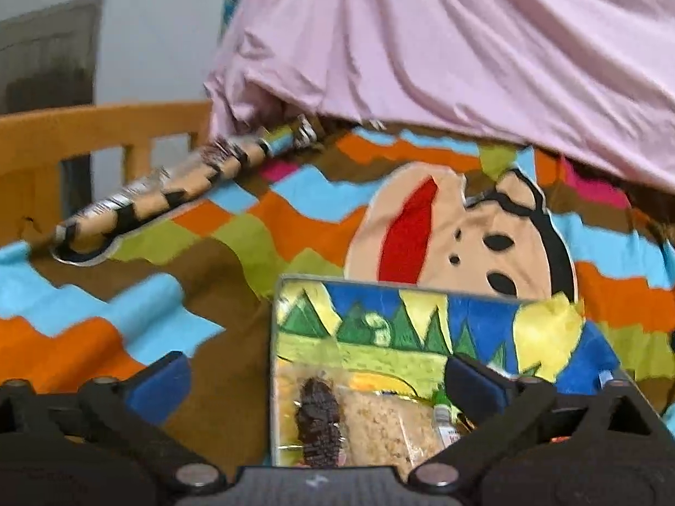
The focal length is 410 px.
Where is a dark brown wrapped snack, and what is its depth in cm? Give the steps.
Position in the image: (317, 417)
Opposite edges: (296, 423), (343, 422)
Apparent size = sqrt((343 - 296)^2 + (423 - 422)^2) = 47 px
True size ≈ 2.7 cm
Distance from the camera = focal length * true size / apparent size = 410 * 2.7 / 47 = 23.6 cm
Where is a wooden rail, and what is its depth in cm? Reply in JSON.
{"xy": [12, 150], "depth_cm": 30.8}
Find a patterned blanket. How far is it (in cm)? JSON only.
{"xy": [94, 315], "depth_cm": 21.8}
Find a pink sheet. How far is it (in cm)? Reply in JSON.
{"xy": [506, 40], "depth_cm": 64.8}
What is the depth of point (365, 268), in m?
0.455
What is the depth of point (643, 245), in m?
0.495
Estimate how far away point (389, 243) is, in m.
0.476
